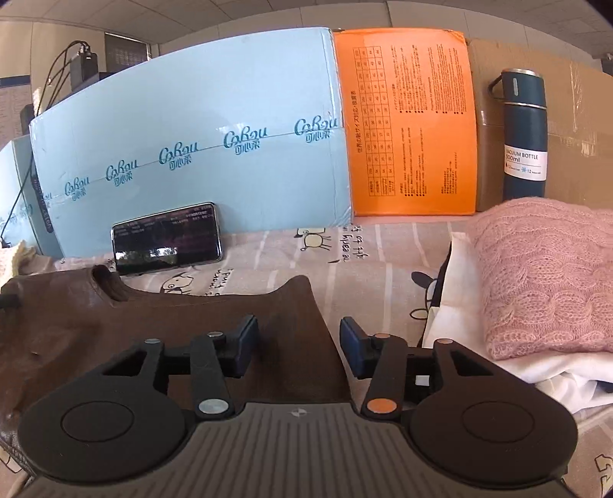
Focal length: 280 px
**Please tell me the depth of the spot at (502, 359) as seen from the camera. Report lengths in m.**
0.11

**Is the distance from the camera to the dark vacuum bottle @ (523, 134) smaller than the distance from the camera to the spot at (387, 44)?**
Yes

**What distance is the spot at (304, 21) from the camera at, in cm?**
291

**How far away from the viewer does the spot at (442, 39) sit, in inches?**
11

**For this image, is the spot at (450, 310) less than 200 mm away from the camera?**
Yes

